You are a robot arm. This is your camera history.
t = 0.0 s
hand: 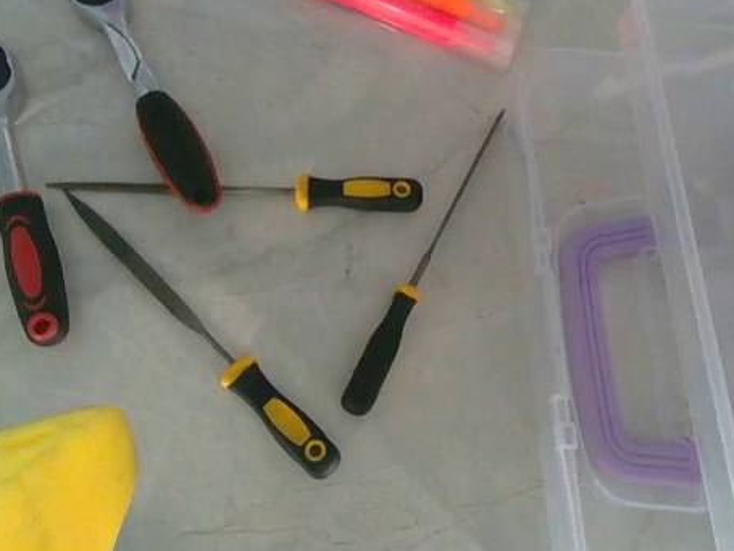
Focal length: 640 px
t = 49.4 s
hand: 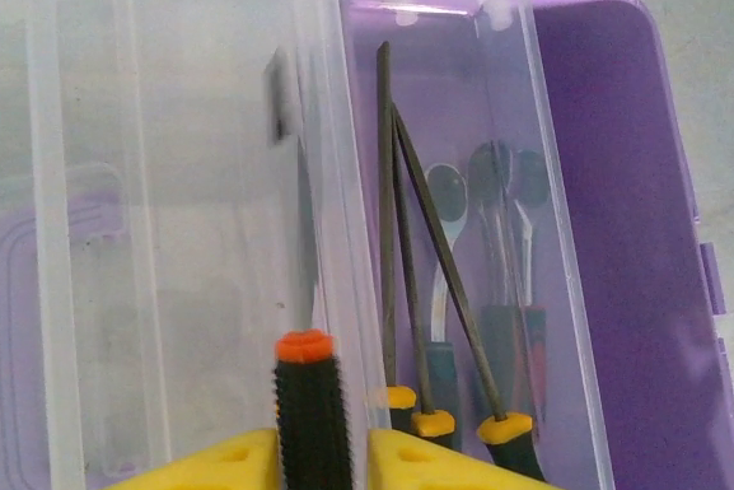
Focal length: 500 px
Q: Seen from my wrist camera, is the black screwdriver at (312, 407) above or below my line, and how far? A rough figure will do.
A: up 1 cm
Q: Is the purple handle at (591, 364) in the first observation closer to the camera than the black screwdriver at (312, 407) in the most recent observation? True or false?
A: false
